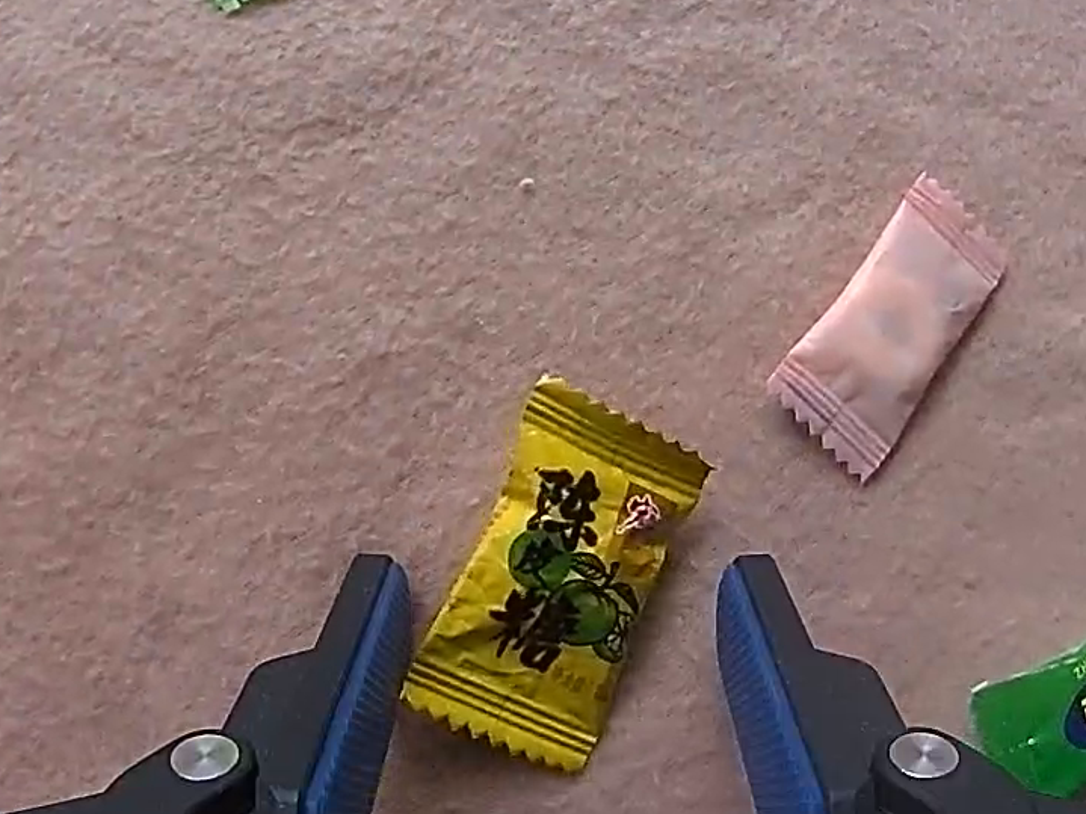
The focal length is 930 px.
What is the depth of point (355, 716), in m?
0.086
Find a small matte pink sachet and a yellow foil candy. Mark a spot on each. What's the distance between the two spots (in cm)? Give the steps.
Small matte pink sachet: at (854, 376), depth ≈ 13.7 cm
Yellow foil candy: at (518, 662), depth ≈ 11.7 cm
Difference in the image plane ≈ 6.2 cm
Depth difference = 13.7 − 11.7 = 2.0 cm
Straight-line distance = √(difference in the image plane² + depth difference²) = √(6.2² + 2.0²) = 6.5 cm
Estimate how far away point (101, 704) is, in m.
0.114
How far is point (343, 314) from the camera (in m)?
0.133
